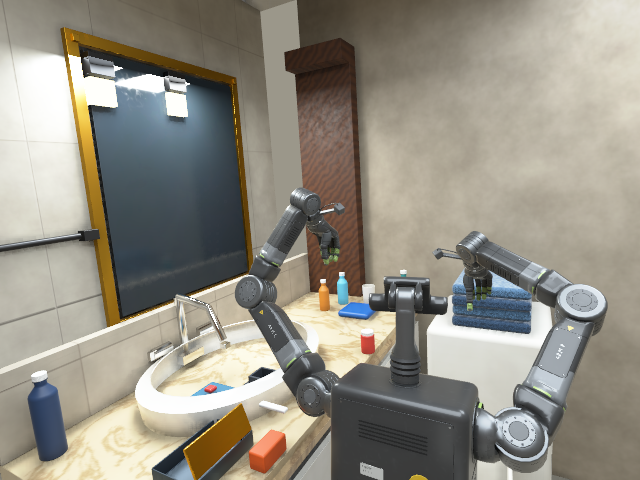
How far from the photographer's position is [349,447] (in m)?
0.82

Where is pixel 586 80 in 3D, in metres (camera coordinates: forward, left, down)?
(1.690, -1.162, -0.696)

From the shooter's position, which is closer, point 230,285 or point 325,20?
point 230,285

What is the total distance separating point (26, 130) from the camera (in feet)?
4.39

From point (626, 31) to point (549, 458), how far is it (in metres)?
1.76

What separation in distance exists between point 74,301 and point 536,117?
6.995ft

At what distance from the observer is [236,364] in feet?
5.07

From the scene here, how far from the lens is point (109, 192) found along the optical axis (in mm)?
1579

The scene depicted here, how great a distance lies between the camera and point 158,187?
178.5 cm

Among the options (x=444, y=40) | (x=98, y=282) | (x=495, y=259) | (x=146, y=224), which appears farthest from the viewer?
(x=444, y=40)

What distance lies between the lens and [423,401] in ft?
2.48

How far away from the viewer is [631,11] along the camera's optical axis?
158.3 cm

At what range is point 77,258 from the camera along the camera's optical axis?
4.907 ft

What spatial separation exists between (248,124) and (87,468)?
6.206 feet

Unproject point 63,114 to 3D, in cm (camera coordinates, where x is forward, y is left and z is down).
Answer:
(144.1, 95.4, -46.7)

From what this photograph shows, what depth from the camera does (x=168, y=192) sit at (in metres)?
1.83

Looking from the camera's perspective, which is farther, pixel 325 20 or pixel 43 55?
pixel 325 20

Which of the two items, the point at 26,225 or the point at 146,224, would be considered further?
the point at 146,224

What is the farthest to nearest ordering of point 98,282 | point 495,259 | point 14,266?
point 98,282, point 14,266, point 495,259

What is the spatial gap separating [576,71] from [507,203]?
632 mm

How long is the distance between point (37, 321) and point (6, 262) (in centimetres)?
23.5

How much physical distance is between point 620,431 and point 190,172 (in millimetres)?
2437

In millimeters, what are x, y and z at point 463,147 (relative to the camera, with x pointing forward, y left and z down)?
(1972, -730, -471)
